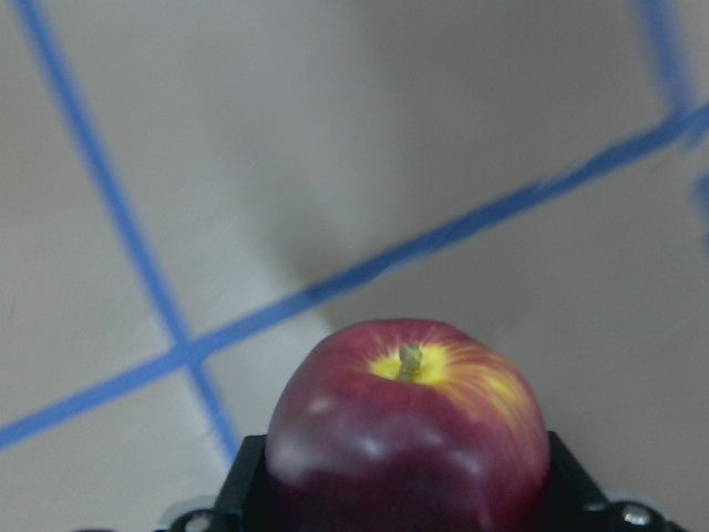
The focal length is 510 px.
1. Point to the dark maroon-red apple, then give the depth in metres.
409,433, 0.143 m
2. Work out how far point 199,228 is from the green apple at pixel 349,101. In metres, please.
Can't see any green apple.
